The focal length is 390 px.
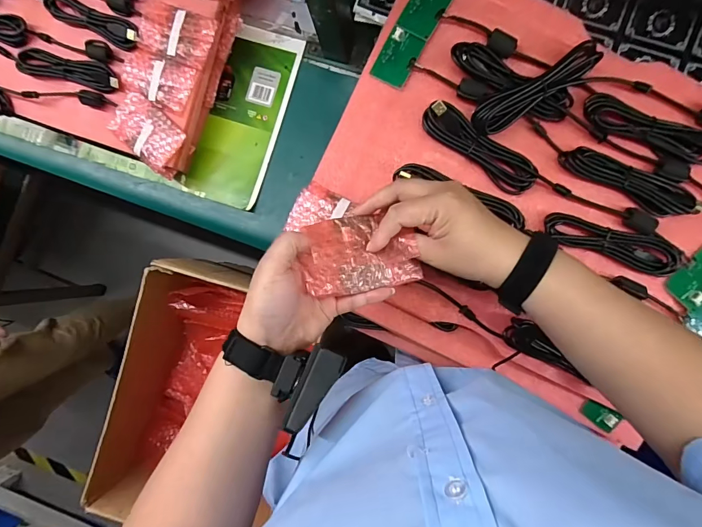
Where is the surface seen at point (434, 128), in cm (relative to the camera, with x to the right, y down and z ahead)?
(9.7, -15.6, 45.1)

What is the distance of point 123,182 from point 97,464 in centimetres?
45.0

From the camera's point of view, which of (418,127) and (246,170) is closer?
(418,127)

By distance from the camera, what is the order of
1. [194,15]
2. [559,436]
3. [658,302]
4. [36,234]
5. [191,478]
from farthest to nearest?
[36,234] → [194,15] → [658,302] → [191,478] → [559,436]

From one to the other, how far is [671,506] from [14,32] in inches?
34.87

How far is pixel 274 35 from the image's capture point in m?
0.63

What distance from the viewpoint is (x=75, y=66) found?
1.893ft

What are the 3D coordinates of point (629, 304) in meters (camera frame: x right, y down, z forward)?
(0.211, 0.031, 0.291)

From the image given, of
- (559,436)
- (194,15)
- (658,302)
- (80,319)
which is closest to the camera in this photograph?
(559,436)

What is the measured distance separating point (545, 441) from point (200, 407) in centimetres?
25.7

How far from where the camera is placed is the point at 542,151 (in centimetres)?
45.0

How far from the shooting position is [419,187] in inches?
13.22

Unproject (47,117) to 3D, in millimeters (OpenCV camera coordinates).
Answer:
(-461, -222, 603)

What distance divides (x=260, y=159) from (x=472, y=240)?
0.43 metres

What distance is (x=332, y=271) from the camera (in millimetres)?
353

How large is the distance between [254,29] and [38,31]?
1.021ft

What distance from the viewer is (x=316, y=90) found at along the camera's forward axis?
0.62 metres

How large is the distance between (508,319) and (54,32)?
0.75 m

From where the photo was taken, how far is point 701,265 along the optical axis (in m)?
0.43

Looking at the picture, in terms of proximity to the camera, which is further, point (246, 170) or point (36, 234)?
point (36, 234)

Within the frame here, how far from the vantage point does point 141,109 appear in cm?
57.3

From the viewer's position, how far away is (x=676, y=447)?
27.8cm

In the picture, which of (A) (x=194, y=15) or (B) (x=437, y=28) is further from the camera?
(A) (x=194, y=15)
